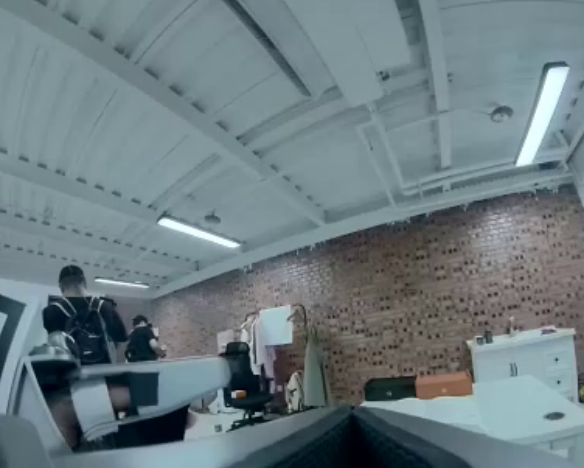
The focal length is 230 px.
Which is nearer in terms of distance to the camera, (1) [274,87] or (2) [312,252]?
(1) [274,87]

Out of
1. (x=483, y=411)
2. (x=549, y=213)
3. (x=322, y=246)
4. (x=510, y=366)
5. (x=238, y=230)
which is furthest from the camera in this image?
(x=238, y=230)

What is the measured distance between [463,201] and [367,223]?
122.0cm

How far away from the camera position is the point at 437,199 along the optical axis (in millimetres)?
2447

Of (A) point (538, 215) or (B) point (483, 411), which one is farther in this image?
(A) point (538, 215)

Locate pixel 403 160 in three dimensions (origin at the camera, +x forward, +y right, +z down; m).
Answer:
(2.400, 1.158, -0.846)

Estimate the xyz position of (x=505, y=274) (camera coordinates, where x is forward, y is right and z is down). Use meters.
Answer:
(1.785, 2.200, 0.309)

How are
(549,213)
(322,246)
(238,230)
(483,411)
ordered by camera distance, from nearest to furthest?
(483,411)
(549,213)
(322,246)
(238,230)

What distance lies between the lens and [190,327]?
178.92 inches

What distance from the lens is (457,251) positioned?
2.188 metres

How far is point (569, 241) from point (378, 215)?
7.603 feet

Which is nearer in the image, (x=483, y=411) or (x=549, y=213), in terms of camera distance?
(x=483, y=411)

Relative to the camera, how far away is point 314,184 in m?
2.859

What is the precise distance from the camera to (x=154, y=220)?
3089 millimetres

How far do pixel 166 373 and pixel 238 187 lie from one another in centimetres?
281.2

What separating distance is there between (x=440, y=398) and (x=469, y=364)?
177.6 cm

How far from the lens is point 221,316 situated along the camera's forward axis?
159.38 inches

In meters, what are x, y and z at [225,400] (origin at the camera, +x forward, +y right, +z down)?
(2.257, -0.846, 1.792)

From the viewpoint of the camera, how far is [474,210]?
2224mm

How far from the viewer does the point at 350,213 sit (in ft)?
10.627

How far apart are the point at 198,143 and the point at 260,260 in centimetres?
210.4

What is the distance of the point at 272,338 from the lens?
2.758 meters

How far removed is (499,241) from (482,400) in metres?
2.215
